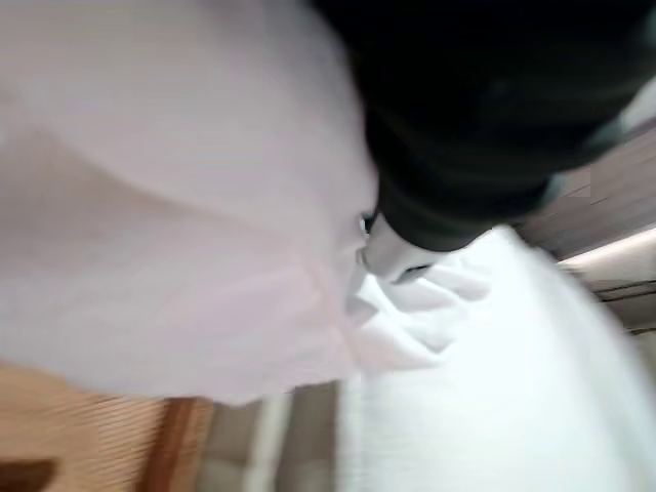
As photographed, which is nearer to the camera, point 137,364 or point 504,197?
point 504,197

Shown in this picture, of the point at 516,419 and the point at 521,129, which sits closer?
the point at 521,129

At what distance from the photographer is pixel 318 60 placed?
79mm

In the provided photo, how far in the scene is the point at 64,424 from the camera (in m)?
0.441

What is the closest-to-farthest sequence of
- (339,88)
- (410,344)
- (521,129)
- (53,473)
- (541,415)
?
(521,129)
(339,88)
(410,344)
(53,473)
(541,415)

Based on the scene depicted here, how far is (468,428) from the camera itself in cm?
44.0

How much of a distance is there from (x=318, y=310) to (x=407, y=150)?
0.095 metres

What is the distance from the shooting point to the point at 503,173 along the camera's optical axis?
64 millimetres

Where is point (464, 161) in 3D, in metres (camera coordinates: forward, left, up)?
(0.064, -0.026, 0.020)

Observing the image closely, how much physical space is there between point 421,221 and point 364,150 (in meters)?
0.029

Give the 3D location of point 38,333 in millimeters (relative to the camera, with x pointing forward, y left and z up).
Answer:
(156, 145, -34)

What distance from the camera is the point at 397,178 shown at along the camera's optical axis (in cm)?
7.7

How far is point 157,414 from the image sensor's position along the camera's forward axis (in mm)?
511

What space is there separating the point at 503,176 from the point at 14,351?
0.226m

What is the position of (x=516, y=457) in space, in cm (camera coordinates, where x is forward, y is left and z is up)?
(46.1, -25.7, -27.6)

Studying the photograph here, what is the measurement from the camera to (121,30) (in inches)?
3.51

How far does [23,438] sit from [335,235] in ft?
1.796

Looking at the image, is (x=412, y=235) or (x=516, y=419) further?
(x=516, y=419)

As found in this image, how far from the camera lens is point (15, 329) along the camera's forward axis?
0.503 ft

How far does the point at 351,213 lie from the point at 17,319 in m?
0.165

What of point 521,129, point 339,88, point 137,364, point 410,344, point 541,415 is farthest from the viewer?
point 541,415

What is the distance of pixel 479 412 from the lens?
467 mm

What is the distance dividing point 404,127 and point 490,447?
0.507 meters
